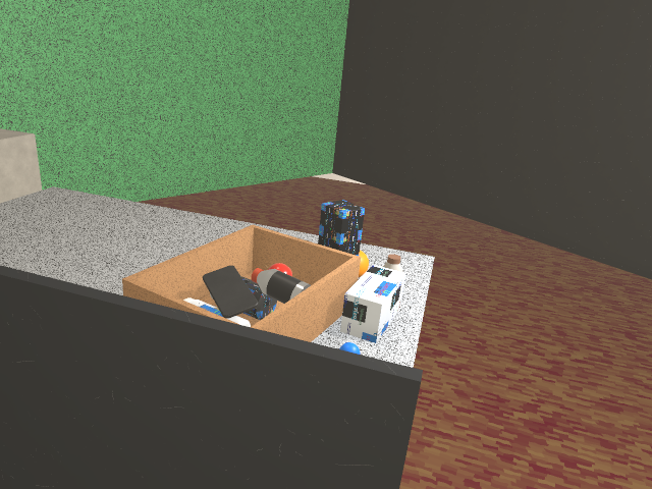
Find the depth of the bottle at column 278, row 284. -> about 0.95 m
Tell me if the box at column 372, row 303 is nearer to the camera than 0.54 m. -> no
Estimate depth: the phone at column 229, row 291. -> about 0.95 m
Find the distance between pixel column 428, row 322 and the camera. -> about 2.87 m
